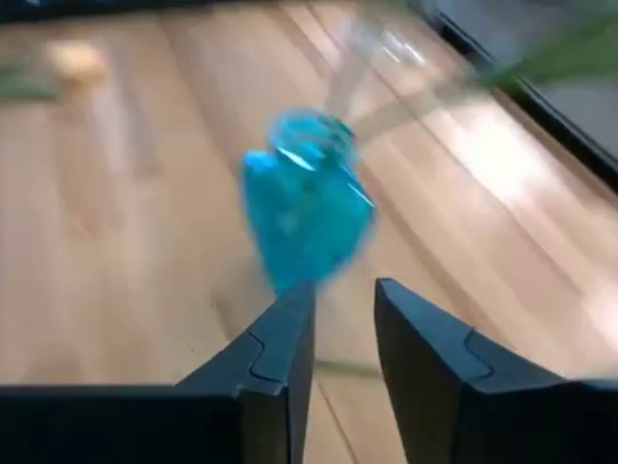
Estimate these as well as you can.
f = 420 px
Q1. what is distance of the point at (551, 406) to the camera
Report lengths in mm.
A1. Seen from the camera, the point at (551, 406) lies at a depth of 43 millimeters.

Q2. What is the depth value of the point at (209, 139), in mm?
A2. Measured from the camera, the point at (209, 139) is 394 millimeters away.

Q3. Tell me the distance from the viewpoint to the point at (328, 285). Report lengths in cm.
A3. In this image, the depth of the point at (328, 285) is roughly 31.6 centimeters.

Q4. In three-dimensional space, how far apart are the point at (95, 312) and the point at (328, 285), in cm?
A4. The vector from the point at (95, 312) to the point at (328, 285) has a length of 16.3 centimeters.

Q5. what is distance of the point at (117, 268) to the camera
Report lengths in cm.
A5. The distance between the lens and the point at (117, 268) is 30.5 centimeters.

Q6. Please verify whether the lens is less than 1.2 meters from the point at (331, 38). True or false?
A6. true

